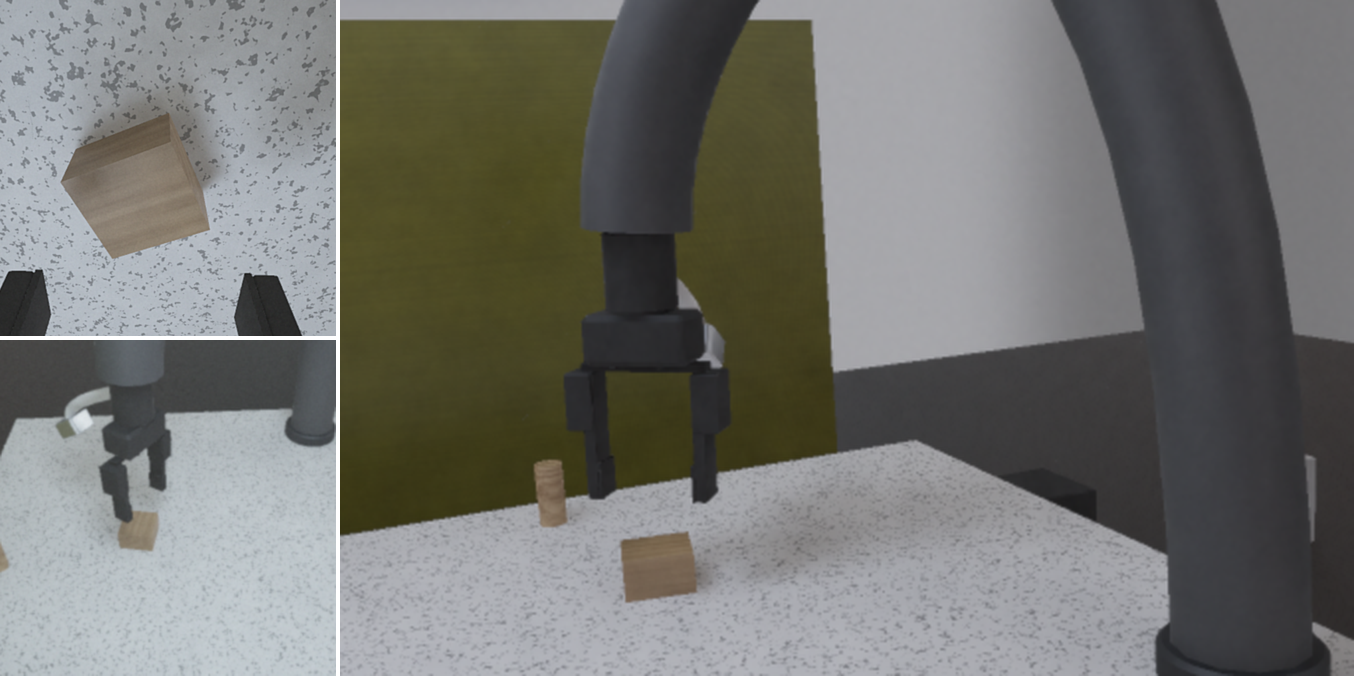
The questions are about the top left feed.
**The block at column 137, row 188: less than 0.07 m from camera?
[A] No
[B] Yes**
A

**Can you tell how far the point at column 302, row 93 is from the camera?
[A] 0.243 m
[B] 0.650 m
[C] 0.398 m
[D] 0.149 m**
D

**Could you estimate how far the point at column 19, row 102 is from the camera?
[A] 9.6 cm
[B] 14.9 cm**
B

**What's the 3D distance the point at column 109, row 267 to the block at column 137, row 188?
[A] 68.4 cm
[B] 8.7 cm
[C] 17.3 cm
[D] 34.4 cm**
B

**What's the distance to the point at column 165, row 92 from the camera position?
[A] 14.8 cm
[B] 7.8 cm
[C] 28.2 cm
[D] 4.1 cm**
A

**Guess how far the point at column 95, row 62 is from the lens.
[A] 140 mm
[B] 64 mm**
A

